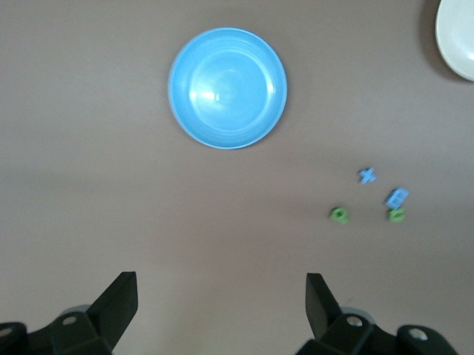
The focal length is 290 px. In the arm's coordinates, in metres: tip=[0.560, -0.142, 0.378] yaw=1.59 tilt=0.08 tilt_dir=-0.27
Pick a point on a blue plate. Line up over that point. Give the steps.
Blue plate: at (227, 81)
Where the gripper would land: (238, 179)
Error right in the image ≈ -0.015 m
Error up in the image ≈ 0.176 m
Image right, in the arm's axes = (cos(yaw), sin(yaw)) = (cos(1.59), sin(1.59)) = (-0.019, 1.000)
Image up, in the arm's axes = (-sin(yaw), cos(yaw)) = (-1.000, -0.019)
Move = error right · image right + error up · image up = -0.015 · (-0.019, 1.000) + 0.176 · (-1.000, -0.019) = (-0.176, -0.018) m
Goal = tip + move = (0.560, -0.142) + (-0.176, -0.018) = (0.384, -0.160) m
Distance to move = √((-0.176)² + (-0.018)²) = 0.177 m
Lined up already (within 0.02 m)? 0.177 ≥ 0.02, so no
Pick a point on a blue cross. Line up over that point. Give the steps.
Blue cross: at (367, 177)
Where the gripper would land: (238, 179)
Error right in the image ≈ 0.240 m
Error up in the image ≈ 0.000 m
Image right, in the arm's axes = (cos(yaw), sin(yaw)) = (cos(1.59), sin(1.59)) = (-0.019, 1.000)
Image up, in the arm's axes = (-sin(yaw), cos(yaw)) = (-1.000, -0.019)
Move = error right · image right + error up · image up = 0.240 · (-0.019, 1.000) + 0.000 · (-1.000, -0.019) = (-0.005, 0.240) m
Goal = tip + move = (0.560, -0.142) + (-0.005, 0.240) = (0.555, 0.098) m
Distance to move = √((-0.005)² + 0.240²) = 0.240 m
Lined up already (within 0.02 m)? 0.240 ≥ 0.02, so no
